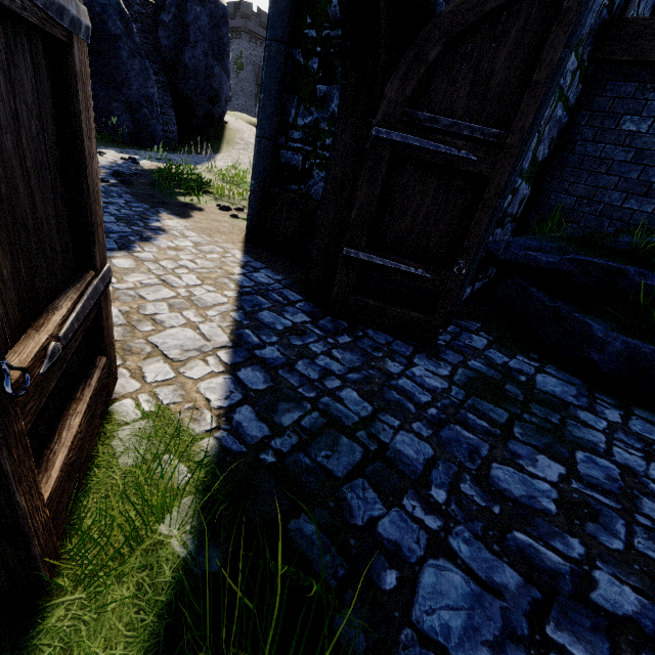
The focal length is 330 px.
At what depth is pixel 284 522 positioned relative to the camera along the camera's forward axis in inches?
70.6

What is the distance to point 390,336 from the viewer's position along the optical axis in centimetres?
407

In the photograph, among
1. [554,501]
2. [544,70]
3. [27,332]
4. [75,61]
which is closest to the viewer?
[27,332]

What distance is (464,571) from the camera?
1774 millimetres

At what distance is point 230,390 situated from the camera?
2.61 meters

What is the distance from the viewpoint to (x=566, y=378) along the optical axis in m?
3.74

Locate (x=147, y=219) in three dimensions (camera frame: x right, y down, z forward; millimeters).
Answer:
(-3374, -2028, 6152)

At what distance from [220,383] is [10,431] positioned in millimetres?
1668

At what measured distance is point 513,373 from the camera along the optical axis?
3689mm

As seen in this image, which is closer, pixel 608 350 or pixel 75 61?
pixel 75 61

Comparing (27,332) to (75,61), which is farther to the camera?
(75,61)

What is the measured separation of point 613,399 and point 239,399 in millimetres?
3824

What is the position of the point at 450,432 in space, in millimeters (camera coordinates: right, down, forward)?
(1036, 881, 2750)

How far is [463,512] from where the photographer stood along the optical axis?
210 cm

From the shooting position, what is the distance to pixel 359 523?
6.17 ft

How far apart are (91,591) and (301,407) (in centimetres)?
154

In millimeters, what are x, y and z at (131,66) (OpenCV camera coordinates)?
(-9552, -12744, 15961)

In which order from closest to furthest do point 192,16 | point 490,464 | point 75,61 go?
1. point 75,61
2. point 490,464
3. point 192,16

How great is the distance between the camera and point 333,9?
179 inches

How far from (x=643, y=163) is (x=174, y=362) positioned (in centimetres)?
657

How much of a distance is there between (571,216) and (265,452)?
592cm

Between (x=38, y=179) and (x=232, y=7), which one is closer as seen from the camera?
(x=38, y=179)

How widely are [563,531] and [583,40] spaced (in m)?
5.29
